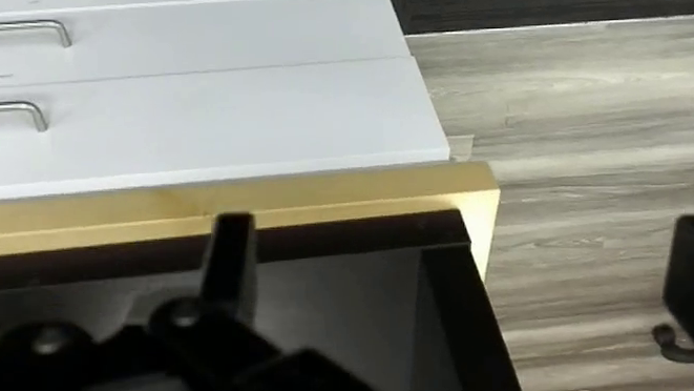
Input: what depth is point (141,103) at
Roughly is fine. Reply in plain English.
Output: The distance between the lens and point (141,103) is 67cm.
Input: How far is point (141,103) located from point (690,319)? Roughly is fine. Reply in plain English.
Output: From point (141,103) to point (690,319) it is 58cm.
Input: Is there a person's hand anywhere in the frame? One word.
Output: No
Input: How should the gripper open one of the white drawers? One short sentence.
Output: Grip the metal handle and pull it straight out, keeping clear of the drawer edges.
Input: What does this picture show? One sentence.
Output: A wrist camera view of white drawer fronts with metal handles, a yellowish edge and a dark open compartment below them, a grey wood-look floor to the right, and dark gripper parts in the foreground.
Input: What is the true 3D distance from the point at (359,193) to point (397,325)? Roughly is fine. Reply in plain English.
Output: The 3D distance between the point at (359,193) and point (397,325) comes to 12cm.
